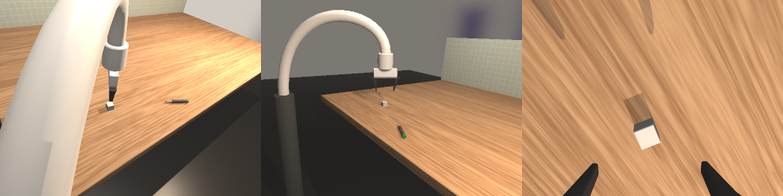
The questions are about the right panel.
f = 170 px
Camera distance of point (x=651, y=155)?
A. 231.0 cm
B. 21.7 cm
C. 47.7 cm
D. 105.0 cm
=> B. 21.7 cm
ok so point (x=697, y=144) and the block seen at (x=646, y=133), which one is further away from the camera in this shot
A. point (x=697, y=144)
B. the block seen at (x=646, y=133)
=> A. point (x=697, y=144)
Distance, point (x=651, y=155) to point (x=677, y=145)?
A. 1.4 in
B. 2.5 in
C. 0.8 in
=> A. 1.4 in
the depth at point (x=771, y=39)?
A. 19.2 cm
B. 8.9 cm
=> A. 19.2 cm
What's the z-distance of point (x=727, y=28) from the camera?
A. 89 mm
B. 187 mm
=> B. 187 mm
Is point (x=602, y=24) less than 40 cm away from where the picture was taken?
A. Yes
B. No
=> A. Yes
